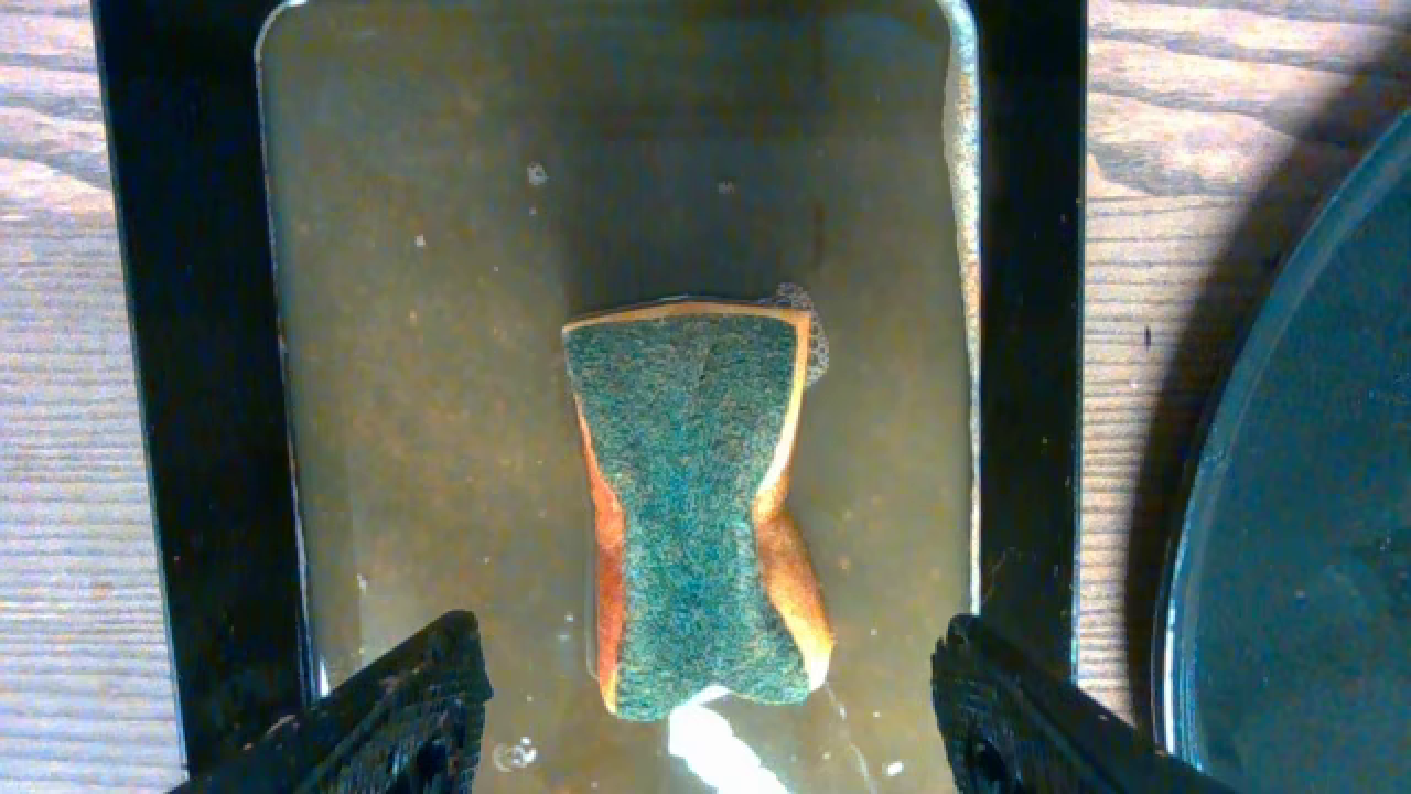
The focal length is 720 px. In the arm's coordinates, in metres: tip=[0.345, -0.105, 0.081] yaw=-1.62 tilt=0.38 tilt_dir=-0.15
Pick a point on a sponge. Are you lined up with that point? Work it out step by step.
Sponge: pixel (695, 508)
Going straight down, the gripper lands at: (695, 539)
Offset right in the image ≈ 0.000 m
Offset up in the image ≈ 0.006 m
Image right, in the arm's axes = (cos(yaw), sin(yaw)) = (cos(-1.62), sin(-1.62)) = (-0.049, -0.999)
Image up, in the arm's axes = (-sin(yaw), cos(yaw)) = (0.999, -0.049)
Move = offset right * image right + offset up * image up = 0.000 * (-0.049, -0.999) + 0.006 * (0.999, -0.049) = (0.006, 0.000) m
Goal = tip + move = (0.345, -0.105) + (0.006, 0.000) = (0.351, -0.105) m
Distance to move = sqrt(0.006^2 + 0.000^2) = 0.006 m
Lined up (within 0.02 m)? 0.006 < 0.02, so yes
